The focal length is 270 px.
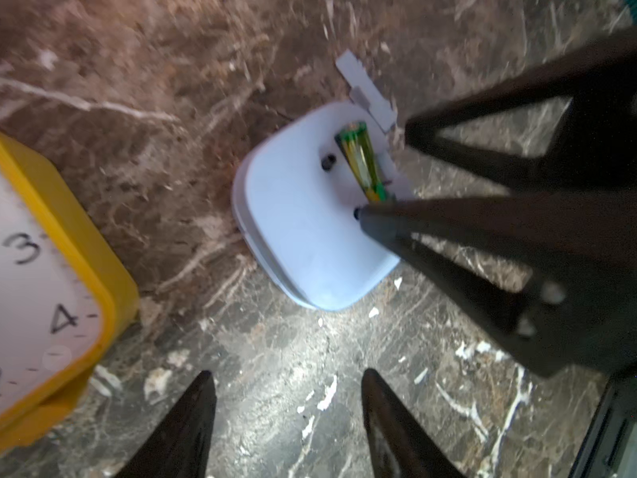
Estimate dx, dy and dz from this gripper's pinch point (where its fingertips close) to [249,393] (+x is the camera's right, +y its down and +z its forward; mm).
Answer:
(-29, 36, 58)

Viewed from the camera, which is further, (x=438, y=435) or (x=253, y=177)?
(x=438, y=435)

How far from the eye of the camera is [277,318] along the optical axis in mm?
163

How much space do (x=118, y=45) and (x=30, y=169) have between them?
0.272 ft

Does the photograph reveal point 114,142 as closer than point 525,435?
Yes

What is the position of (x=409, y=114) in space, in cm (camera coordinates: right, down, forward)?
(6.8, -9.0, 21.6)

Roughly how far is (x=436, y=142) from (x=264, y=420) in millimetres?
168

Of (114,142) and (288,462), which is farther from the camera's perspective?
(288,462)

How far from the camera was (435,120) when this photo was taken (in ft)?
0.390

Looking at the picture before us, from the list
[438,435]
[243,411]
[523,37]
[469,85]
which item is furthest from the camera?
[523,37]

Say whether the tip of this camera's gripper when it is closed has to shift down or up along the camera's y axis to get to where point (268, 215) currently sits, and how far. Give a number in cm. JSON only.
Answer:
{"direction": "up", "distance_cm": 5.8}

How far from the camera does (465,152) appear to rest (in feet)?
0.429

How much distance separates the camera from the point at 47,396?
0.270 ft

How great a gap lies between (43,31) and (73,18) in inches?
0.62

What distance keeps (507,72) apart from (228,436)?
35.8 centimetres

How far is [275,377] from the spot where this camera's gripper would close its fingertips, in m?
0.073

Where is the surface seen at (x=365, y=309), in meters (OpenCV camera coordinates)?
(0.030, 0.045, 0.191)

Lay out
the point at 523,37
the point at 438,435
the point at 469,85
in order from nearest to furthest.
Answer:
the point at 438,435, the point at 469,85, the point at 523,37

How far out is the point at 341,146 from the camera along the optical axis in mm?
136

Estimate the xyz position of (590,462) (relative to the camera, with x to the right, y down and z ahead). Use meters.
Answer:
(0.260, 0.203, 0.301)

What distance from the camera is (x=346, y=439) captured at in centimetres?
18.1

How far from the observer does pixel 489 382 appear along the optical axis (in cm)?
24.4

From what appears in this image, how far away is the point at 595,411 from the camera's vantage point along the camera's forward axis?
0.311 meters

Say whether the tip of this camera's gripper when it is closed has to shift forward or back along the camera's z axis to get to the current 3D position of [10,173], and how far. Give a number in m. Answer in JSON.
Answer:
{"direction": "back", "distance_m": 0.017}

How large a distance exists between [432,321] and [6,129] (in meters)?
0.277

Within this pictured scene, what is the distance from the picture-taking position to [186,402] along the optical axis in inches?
2.94

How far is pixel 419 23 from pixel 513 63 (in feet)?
0.378
